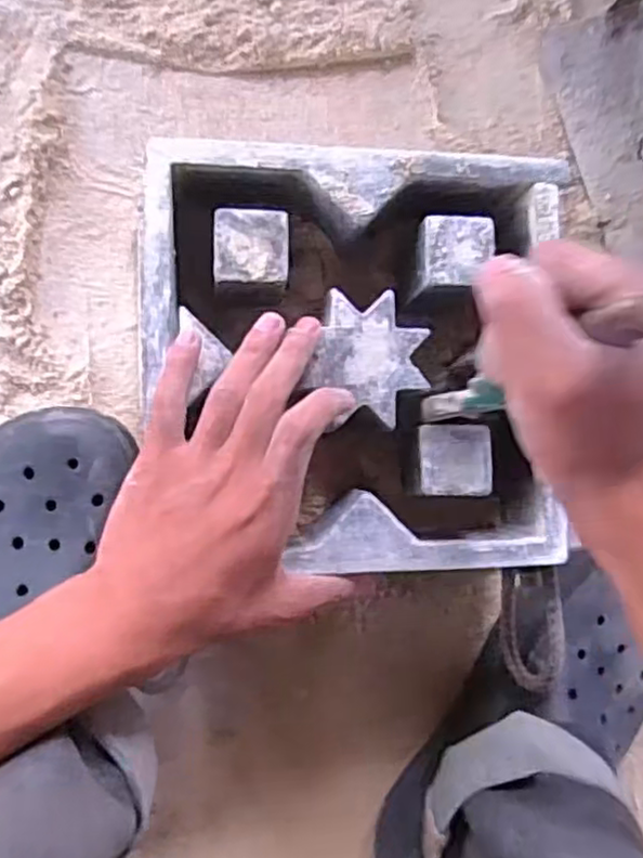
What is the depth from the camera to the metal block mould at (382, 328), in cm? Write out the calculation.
Edges: (138, 232), (561, 232)
True size across the view ≈ 24.6 cm
Size in the image = 561 - 138 = 423 px
Focal length ≈ 740 px
Distance from the camera = focal length · true size / size in the image = 740 · 24.6 / 423 = 43.0 cm
